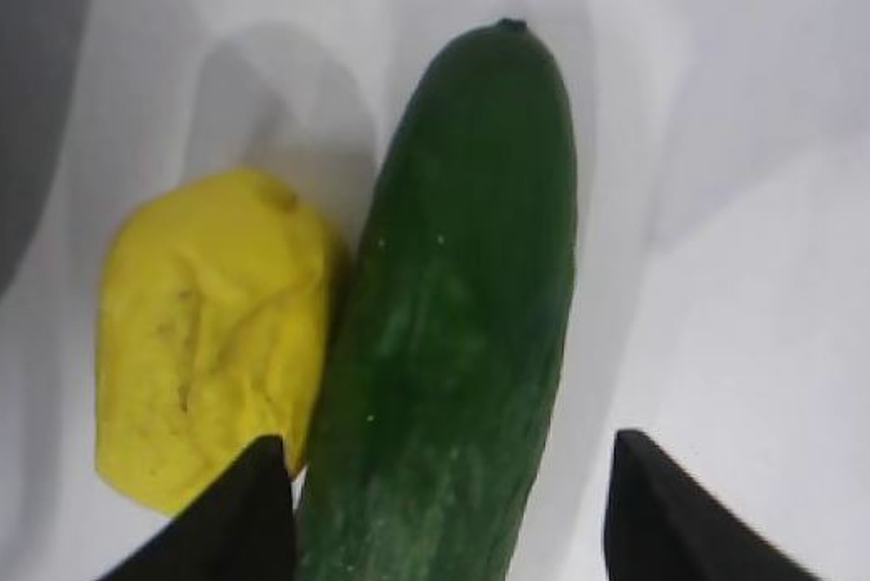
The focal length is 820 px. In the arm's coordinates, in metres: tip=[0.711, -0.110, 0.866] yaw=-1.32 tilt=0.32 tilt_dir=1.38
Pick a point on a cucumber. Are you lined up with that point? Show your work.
Cucumber: at (444, 364)
Where the gripper would land: (494, 399)
Offset right in the picture ≈ -0.009 m
Offset up in the picture ≈ 0.008 m
Picture right, in the arm's axes = (cos(yaw), sin(yaw)) = (cos(-1.32), sin(-1.32)) = (0.248, -0.969)
Picture up, in the arm's axes = (-sin(yaw), cos(yaw)) = (0.969, 0.248)
Move = offset right × picture right + offset up × picture up = -0.009 × (0.248, -0.969) + 0.008 × (0.969, 0.248) = (0.006, 0.011) m
Target = tip + move = (0.711, -0.110) + (0.006, 0.011) = (0.717, -0.099) m
Distance to move = √(0.006² + 0.011²) = 0.013 m
Lined up (within 0.02 m)? 0.013 < 0.02, so yes
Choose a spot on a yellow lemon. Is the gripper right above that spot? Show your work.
Yellow lemon: at (225, 268)
Where the gripper would land: (494, 399)
Offset right in the picture ≈ -0.056 m
Offset up in the picture ≈ 0.022 m
Picture right, in the arm's axes = (cos(yaw), sin(yaw)) = (cos(-1.32), sin(-1.32)) = (0.248, -0.969)
Picture up, in the arm's axes = (-sin(yaw), cos(yaw)) = (0.969, 0.248)
Move = offset right × picture right + offset up × picture up = -0.056 × (0.248, -0.969) + 0.022 × (0.969, 0.248) = (0.007, 0.060) m
Target = tip + move = (0.711, -0.110) + (0.007, 0.060) = (0.718, -0.050) m
Distance to move = √(0.007² + 0.060²) = 0.060 m
Lined up (within 0.02 m)? 0.060 ≥ 0.02, so no
